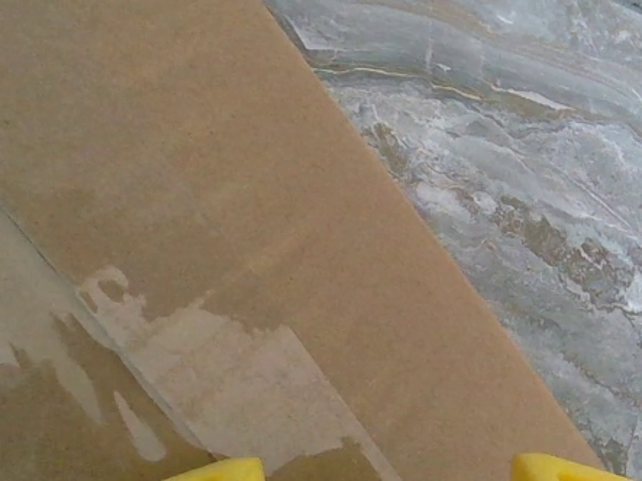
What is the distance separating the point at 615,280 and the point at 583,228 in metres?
0.04

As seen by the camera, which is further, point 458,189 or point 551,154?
point 551,154

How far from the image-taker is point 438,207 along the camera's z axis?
1.076 ft

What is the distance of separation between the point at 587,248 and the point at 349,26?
207mm

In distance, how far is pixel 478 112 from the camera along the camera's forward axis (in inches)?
14.03

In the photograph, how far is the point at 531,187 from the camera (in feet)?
1.17

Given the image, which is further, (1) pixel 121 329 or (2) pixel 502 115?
(2) pixel 502 115

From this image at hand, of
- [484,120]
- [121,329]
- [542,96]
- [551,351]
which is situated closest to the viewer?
[121,329]

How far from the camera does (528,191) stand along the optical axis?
35.6cm

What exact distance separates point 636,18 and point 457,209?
26.0 centimetres

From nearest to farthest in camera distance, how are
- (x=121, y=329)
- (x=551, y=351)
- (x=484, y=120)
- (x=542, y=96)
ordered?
(x=121, y=329) < (x=551, y=351) < (x=484, y=120) < (x=542, y=96)

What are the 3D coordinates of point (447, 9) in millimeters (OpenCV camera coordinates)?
(81, -149, 367)

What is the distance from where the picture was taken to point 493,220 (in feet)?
1.12

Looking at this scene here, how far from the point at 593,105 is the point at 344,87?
19.8 centimetres

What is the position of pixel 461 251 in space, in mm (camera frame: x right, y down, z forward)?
(82, 6, 326)

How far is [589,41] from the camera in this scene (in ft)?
1.35

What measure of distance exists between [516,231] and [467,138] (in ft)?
0.21

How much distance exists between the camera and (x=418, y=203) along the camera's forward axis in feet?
1.05

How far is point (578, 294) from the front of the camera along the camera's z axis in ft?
1.15

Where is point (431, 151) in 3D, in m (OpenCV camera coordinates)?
(0.066, -0.053, 0.336)

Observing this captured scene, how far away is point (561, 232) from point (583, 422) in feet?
0.40

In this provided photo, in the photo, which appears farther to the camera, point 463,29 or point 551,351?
point 463,29

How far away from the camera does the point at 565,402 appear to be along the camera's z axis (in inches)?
12.92
